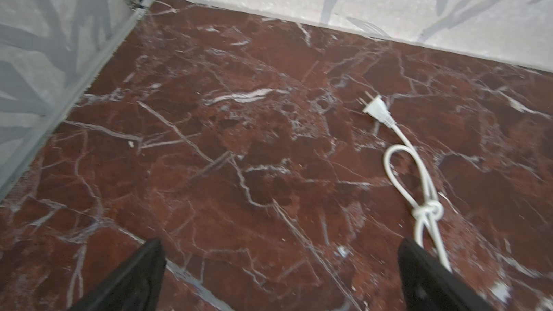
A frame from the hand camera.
Whether the plug at (375, 109) is to the gripper's right.
a. Yes
b. No
Answer: a. Yes
From this vantage point, how far off is the plug at (375, 109)?
a. 84cm
b. 21cm
c. 33cm
d. 53cm
Answer: c. 33cm
